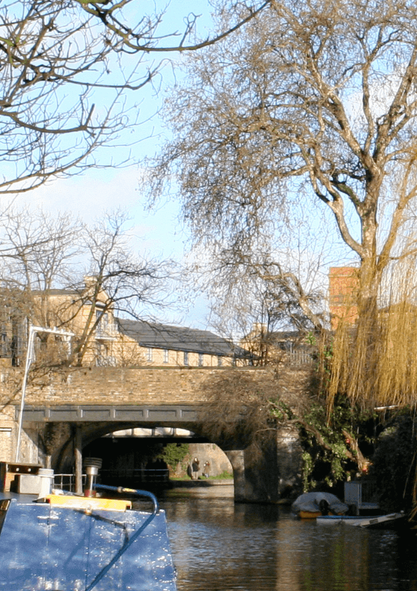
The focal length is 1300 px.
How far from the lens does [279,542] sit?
89.2 ft

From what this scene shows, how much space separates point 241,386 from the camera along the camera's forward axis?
131 ft

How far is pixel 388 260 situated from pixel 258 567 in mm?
5477

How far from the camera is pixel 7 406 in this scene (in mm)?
41969

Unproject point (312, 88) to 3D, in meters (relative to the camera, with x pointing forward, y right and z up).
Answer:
(31.59, 2.52, 5.00)

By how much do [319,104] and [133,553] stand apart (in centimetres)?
2237

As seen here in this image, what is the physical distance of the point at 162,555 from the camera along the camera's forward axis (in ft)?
34.7

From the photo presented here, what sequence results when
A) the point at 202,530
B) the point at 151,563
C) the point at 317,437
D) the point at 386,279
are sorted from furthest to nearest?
the point at 317,437, the point at 202,530, the point at 386,279, the point at 151,563

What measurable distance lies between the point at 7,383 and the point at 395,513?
48.7ft

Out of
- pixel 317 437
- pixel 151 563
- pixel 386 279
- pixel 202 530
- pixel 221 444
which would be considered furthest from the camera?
pixel 221 444

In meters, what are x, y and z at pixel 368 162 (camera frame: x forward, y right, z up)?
(31.78, 3.90, 3.24)

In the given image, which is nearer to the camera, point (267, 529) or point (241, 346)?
point (267, 529)

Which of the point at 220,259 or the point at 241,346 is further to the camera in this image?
the point at 241,346

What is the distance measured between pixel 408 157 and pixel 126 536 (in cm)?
1173

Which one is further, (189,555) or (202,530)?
(202,530)

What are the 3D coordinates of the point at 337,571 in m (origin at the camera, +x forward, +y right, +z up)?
(20.71, 2.07, -4.43)

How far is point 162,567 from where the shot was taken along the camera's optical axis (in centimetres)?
1053

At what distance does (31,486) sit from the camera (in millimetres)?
11376

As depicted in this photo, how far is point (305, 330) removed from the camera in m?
36.3

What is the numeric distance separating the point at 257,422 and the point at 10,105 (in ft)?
114

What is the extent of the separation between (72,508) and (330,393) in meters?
12.7

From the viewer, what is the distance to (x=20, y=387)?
42.1m

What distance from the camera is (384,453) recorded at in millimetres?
34175
